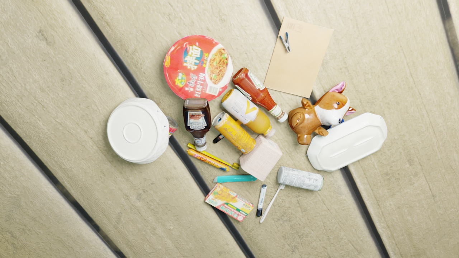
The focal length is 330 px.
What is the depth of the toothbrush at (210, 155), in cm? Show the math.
Edges: (187, 143), (239, 167)
Real size parallel to the image plane ≈ 18.6 cm
Size in the image = √((239 - 187)² + (167 - 143)²) = 57 px
Depth = focal length × real size / size in the image = 330 × 18.6 / 57 = 107.7 cm
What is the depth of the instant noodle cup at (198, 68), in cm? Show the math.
Edges: (163, 69), (233, 69)
Real size parallel to the image plane ≈ 20.1 cm
Size in the image = 233 - 163 = 70 px
Depth = focal length × real size / size in the image = 330 × 20.1 / 70 = 94.8 cm
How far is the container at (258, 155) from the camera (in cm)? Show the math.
Edges: (272, 140), (248, 173)
Real size parallel to the image plane ≈ 13.0 cm
Size in the image = √((272 - 248)² + (173 - 140)²) = 41 px
Depth = focal length × real size / size in the image = 330 × 13.0 / 41 = 104.6 cm
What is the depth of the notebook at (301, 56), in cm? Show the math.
Edges: (308, 23), (287, 93)
Real size parallel to the image plane ≈ 21.6 cm
Size in the image = √((308 - 287)² + (93 - 23)²) = 73 px
Depth = focal length × real size / size in the image = 330 × 21.6 / 73 = 97.6 cm
